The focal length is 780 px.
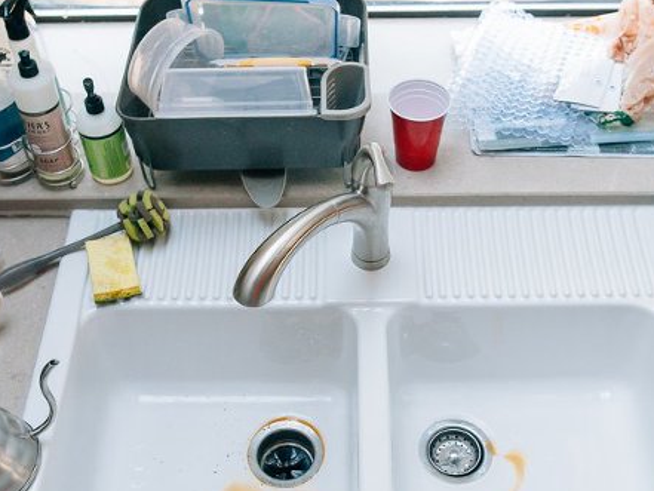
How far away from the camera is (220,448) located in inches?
41.1

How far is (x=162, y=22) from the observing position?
1.07 metres

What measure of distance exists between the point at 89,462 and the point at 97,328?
17 centimetres

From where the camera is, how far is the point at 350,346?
1.06 metres

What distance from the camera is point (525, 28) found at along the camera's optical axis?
130 cm

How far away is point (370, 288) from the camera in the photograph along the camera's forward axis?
1.04 metres

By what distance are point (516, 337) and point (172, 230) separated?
20.0 inches

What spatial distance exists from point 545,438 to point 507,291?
0.68 feet

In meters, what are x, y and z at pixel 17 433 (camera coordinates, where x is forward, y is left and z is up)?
(0.85, 0.33, -0.20)

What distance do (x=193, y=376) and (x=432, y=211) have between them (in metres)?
0.42

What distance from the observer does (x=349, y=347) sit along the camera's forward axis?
3.48 ft

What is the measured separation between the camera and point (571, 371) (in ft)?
3.55

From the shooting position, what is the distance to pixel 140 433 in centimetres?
106

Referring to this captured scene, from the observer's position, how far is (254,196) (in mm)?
1106

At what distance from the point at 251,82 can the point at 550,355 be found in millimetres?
557

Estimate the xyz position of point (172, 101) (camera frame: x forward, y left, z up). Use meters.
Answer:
(1.04, 0.20, 0.19)

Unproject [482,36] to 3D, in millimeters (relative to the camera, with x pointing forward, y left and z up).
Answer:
(1289, -259, 346)

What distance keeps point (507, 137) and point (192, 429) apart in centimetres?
63
